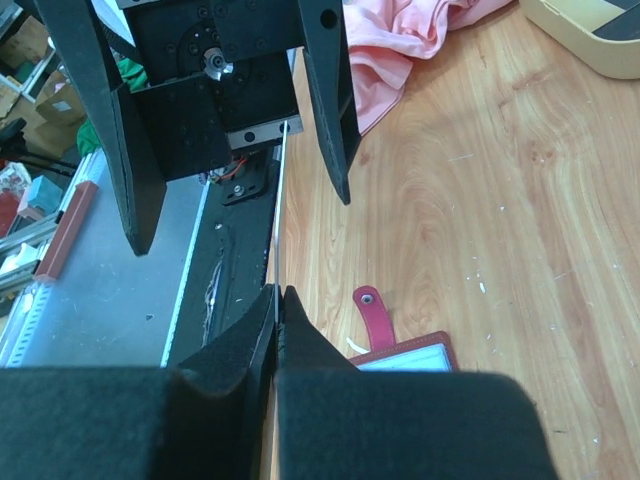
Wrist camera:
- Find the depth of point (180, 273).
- About 531 mm.
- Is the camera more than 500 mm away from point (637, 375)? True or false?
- False.
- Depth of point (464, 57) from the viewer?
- About 464 mm.
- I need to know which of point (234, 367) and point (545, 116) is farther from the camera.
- Point (545, 116).
